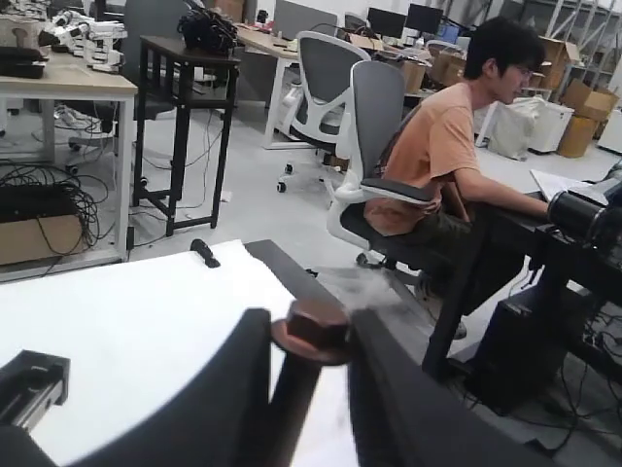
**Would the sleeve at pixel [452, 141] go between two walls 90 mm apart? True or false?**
false

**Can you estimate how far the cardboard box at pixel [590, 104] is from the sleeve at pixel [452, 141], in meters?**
4.939 m

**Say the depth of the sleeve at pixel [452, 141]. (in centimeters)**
149.5 cm

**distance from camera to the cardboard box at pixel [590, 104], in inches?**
215.7 in

